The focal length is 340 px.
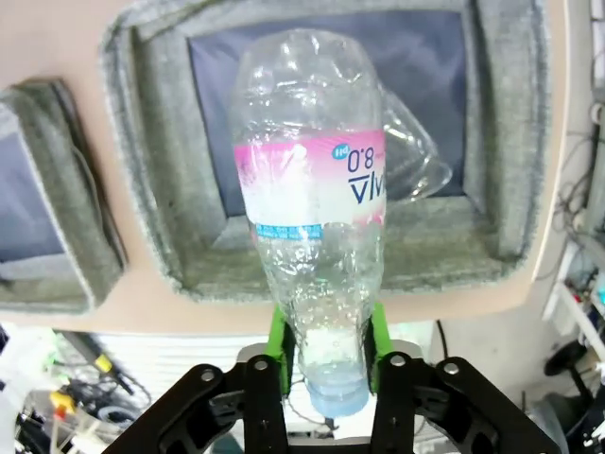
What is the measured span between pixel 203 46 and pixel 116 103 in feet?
0.267

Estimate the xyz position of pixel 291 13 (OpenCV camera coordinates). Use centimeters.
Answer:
(-0.5, -15.8, 20.9)

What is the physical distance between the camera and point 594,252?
106.8 cm

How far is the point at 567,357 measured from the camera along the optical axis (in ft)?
5.577

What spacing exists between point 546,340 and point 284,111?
7.297 feet

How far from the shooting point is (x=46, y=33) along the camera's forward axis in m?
0.219

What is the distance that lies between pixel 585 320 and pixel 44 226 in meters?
1.778

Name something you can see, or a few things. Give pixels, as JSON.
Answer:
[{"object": "crushed clear bottle", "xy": [416, 161]}]

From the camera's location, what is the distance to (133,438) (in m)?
0.073

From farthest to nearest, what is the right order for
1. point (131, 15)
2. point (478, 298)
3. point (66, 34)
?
point (478, 298) > point (66, 34) > point (131, 15)

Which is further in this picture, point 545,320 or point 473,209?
point 545,320

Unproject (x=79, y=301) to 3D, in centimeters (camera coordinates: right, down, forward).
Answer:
(-22.9, 6.7, 31.0)

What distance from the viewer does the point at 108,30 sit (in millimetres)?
166

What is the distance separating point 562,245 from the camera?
1.288 meters

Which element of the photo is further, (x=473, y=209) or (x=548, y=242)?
(x=548, y=242)

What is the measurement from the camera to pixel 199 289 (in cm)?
26.5

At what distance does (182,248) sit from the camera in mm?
291

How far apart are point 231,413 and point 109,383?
840 mm
